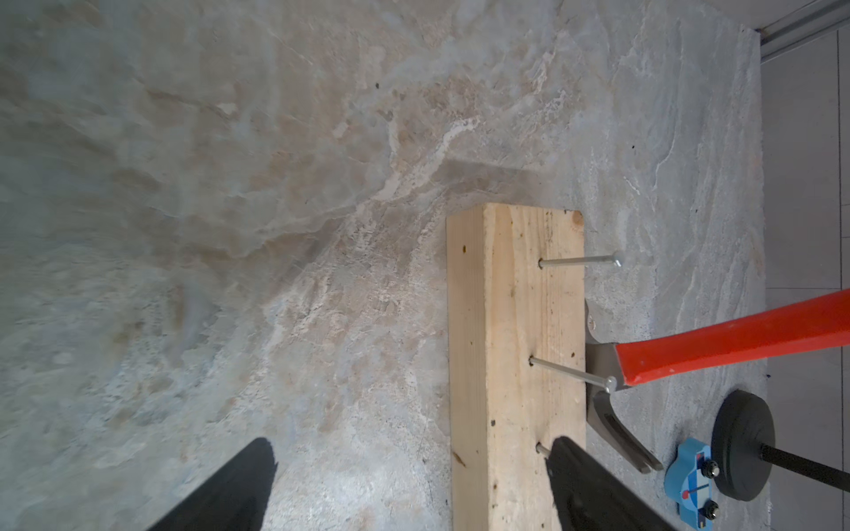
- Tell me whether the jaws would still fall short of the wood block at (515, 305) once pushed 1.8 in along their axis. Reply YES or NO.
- YES
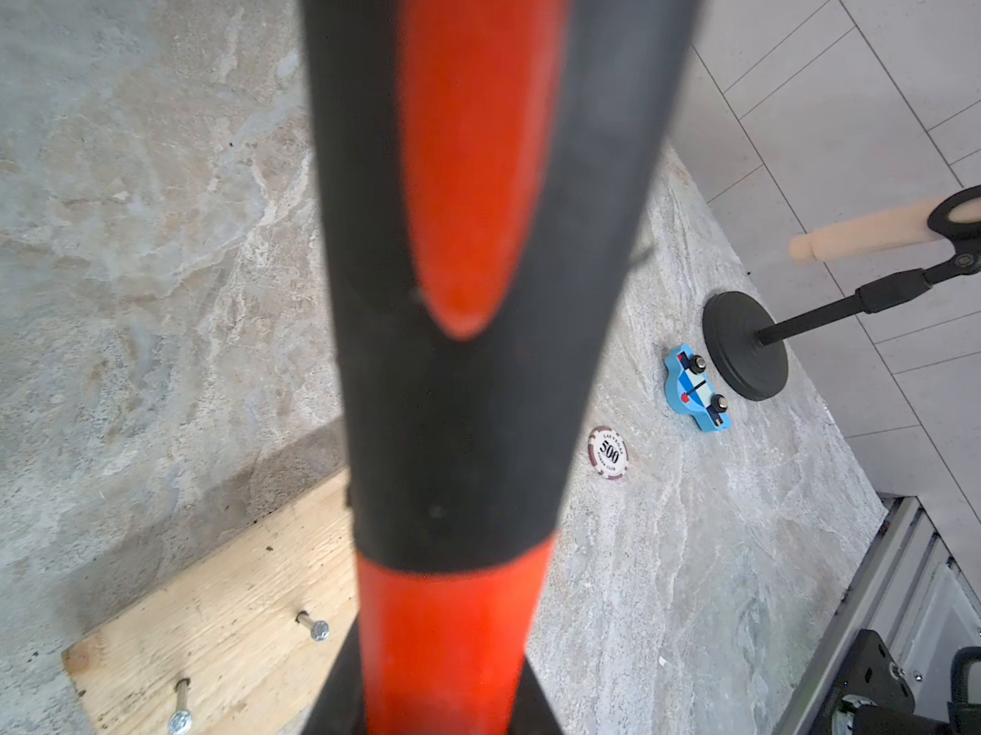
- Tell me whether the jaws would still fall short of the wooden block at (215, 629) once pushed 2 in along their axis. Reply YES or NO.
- YES
